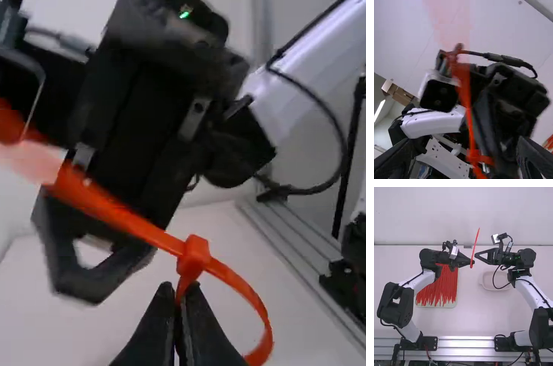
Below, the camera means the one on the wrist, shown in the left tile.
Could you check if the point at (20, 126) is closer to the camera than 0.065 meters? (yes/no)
no
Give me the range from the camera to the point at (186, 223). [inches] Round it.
Its depth is about 34 inches.
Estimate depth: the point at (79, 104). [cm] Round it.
Roughly 14 centimeters.
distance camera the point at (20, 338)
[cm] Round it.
Estimated at 53 centimeters.
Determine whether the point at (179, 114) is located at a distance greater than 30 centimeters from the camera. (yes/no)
no
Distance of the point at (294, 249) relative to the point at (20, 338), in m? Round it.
Roughly 0.57 meters.
